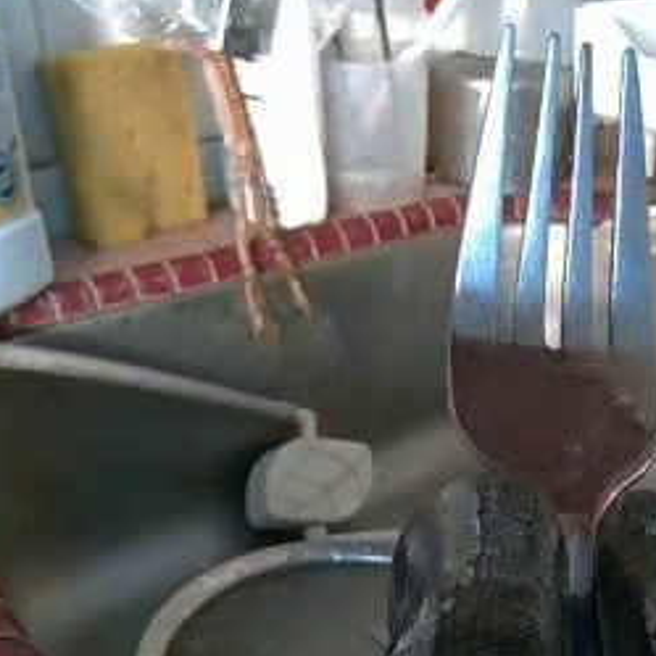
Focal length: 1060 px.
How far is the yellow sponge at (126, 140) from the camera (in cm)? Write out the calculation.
Actual size ≈ 8.9 cm
Edges: (109, 48), (144, 234)
Size in pixels = √((144 − 109)² + (234 − 48)²) = 189 px
Distance from the camera = focal length × actual size ÷ size in pixels = 1060 × 8.9 ÷ 189 = 49.9 cm
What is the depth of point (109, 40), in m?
0.491
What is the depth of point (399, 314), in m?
0.600
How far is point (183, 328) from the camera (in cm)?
51.4
